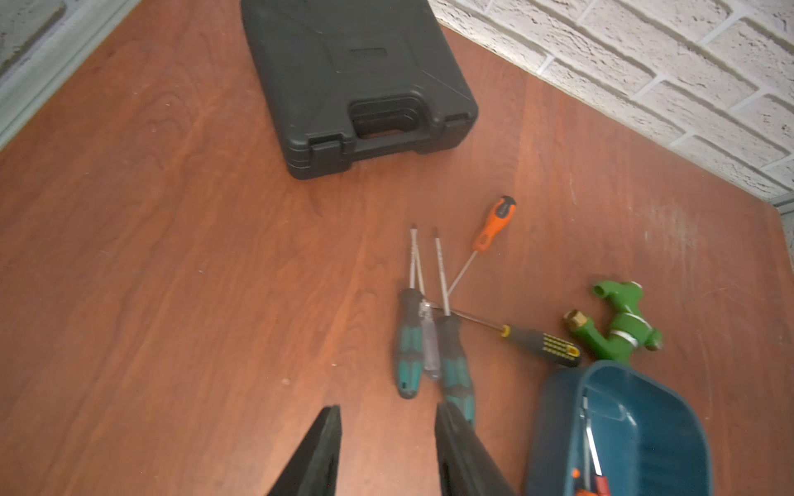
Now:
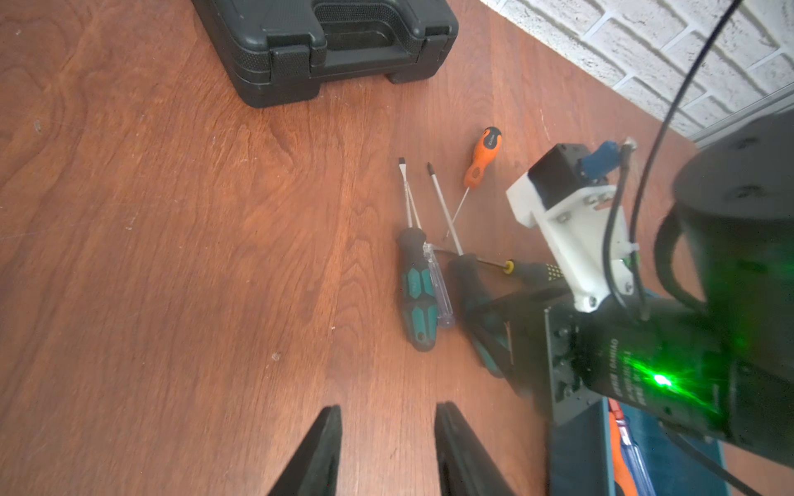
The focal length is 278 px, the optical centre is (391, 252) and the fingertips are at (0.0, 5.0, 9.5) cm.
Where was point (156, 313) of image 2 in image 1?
[209, 336]
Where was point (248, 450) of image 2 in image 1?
[256, 450]
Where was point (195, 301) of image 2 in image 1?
[236, 330]
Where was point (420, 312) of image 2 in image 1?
[405, 364]
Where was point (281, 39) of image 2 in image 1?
[319, 139]
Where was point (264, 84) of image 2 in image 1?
[305, 168]
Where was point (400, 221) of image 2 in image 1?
[404, 279]
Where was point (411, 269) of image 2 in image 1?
[404, 325]
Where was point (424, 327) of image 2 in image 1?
[408, 378]
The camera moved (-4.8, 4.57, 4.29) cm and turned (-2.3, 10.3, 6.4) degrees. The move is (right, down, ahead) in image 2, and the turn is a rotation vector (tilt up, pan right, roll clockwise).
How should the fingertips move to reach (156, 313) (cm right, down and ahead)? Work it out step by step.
Match in image 1: (209, 336)
Lens distortion: small, but non-square pixels can throw off triangulation
Depth by eye ≈ 18.5 cm
Right of the camera ≈ -15.7 cm
Down from the camera ≈ 3.8 cm
From the fingertips = (right, down, depth) - fingertips = (-15.7, 3.8, 18.5) - (0.0, 5.0, 9.5) = (-15.7, -1.2, 9.0) cm
Between the fingers? no
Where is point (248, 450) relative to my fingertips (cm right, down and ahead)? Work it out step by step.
Match in image 1: (256, 450)
Lens distortion: small, but non-square pixels can throw off triangulation
Depth by eye ≈ 18.5 cm
Right of the camera ≈ -9.5 cm
Down from the camera ≈ 12.3 cm
From the fingertips = (right, down, depth) - fingertips = (-9.5, 12.3, 18.5) - (0.0, 5.0, 9.5) = (-9.5, 7.3, 9.0) cm
Between the fingers? no
